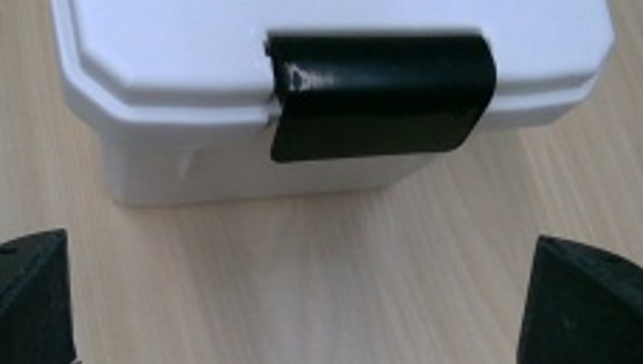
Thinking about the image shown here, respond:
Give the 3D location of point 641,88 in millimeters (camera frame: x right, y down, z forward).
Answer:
(204, -59, 433)

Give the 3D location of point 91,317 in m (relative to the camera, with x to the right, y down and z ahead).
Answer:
(-0.106, 0.062, 0.267)

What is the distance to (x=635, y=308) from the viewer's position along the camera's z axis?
80mm

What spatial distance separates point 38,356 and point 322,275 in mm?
241

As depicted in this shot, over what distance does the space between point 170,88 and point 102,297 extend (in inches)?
5.92

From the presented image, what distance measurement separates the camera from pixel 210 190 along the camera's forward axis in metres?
0.273

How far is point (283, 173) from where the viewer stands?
0.266 m

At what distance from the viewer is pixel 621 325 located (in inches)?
3.20

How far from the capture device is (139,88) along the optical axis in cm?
15.6

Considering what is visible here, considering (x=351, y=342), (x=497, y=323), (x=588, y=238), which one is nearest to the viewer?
(x=351, y=342)

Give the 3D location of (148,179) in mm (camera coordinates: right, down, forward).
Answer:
(-71, -1, 242)

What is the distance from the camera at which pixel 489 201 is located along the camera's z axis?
364 millimetres

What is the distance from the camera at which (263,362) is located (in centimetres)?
29.0

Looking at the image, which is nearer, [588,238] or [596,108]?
[588,238]

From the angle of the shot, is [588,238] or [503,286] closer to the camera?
[503,286]

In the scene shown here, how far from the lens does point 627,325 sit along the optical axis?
8.0cm

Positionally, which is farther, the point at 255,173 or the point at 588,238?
the point at 588,238

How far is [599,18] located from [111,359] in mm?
233

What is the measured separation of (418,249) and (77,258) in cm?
17.7

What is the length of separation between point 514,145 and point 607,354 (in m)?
0.311

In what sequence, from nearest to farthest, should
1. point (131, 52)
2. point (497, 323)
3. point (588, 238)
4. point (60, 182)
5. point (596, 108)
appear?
point (131, 52), point (60, 182), point (497, 323), point (588, 238), point (596, 108)

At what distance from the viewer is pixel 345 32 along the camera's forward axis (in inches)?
7.14

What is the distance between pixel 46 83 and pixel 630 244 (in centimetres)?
34.4
